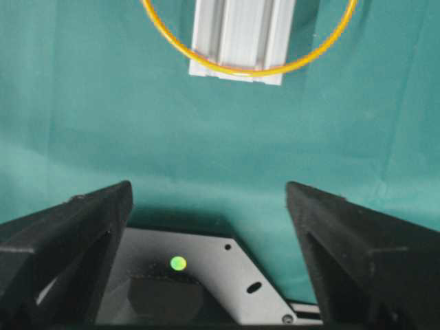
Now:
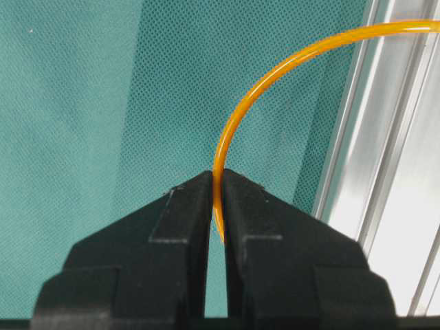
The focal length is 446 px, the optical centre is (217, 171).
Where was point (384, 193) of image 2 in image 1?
out of view
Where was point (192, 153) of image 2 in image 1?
out of view
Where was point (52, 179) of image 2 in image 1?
out of view
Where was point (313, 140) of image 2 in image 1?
out of view
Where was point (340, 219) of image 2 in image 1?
out of view
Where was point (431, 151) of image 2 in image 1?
out of view
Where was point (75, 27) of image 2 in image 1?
out of view
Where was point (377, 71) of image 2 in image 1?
out of view
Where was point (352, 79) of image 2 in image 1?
out of view
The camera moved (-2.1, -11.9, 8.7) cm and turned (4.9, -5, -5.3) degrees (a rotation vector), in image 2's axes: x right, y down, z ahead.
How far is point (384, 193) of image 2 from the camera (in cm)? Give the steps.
In image 1: out of view, so can't triangulate
Depth ≈ 17.4 cm
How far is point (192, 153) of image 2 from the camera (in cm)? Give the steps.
In image 1: out of view, so can't triangulate
Depth ≈ 20.2 cm
